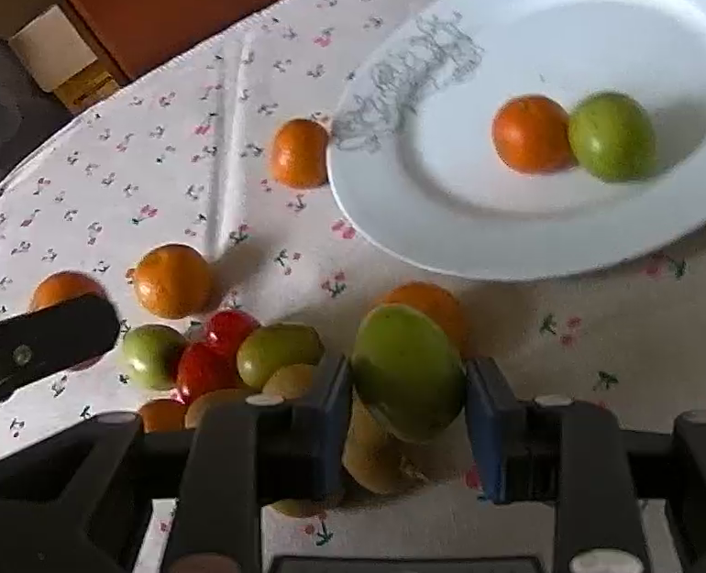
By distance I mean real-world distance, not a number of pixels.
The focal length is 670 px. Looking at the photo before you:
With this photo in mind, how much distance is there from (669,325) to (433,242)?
0.086 metres

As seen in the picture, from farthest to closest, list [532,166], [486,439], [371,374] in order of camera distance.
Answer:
[532,166]
[371,374]
[486,439]

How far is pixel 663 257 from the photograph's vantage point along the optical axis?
20.0 centimetres

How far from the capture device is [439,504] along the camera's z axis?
0.622ft

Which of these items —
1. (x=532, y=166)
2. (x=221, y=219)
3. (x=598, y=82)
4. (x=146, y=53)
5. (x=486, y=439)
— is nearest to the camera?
(x=486, y=439)

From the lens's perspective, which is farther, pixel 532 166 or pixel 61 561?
pixel 532 166

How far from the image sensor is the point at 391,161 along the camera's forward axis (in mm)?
276

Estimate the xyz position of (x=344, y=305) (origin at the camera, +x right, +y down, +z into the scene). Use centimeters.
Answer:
(-0.3, 0.7, 25.5)

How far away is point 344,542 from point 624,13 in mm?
247

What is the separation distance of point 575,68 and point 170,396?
0.710 feet

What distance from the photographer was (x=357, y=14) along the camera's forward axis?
0.383 meters

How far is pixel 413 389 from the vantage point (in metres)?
0.137

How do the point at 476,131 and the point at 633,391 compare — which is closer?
the point at 633,391

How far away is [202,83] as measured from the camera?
0.420 metres

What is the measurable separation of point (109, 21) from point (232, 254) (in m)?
0.248

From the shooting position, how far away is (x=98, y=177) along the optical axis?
416mm

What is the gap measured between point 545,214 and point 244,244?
0.453ft

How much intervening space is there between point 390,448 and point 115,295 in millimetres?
196

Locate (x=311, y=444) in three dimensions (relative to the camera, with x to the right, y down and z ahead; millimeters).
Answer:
(-6, 24, 101)

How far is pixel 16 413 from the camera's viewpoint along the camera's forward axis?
0.312 m

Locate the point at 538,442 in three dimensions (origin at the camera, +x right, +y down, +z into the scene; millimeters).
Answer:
(27, 24, 97)

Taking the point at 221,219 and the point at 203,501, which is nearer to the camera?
the point at 203,501

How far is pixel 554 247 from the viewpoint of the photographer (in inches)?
8.29
